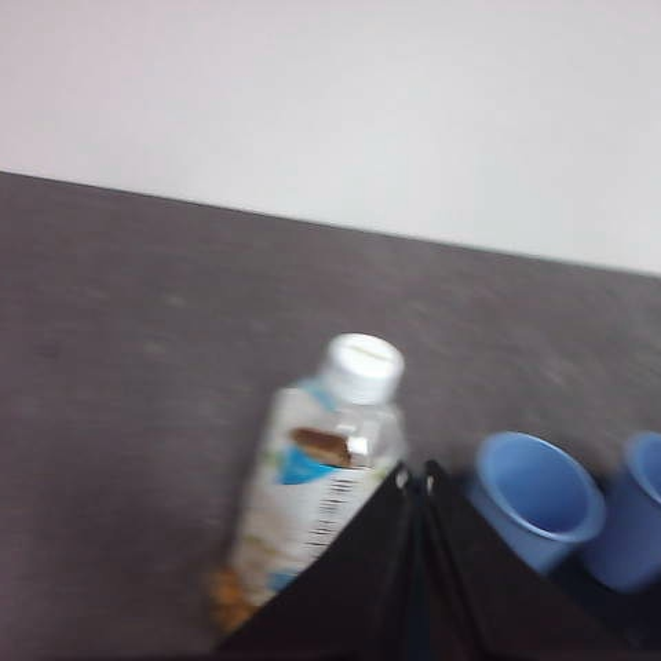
left/right + up/down from the gripper axis to the blue cup at 650,506
Answer:
Needs 16.2 centimetres right and 19.7 centimetres down to point at the blue cup at 650,506.
Tell me whether the white cap is left or right of the end effector.
Answer:
For the white cap, it's left.
how much further forward from fingertips to the blue cup at 650,506
Answer:
26.3 centimetres.
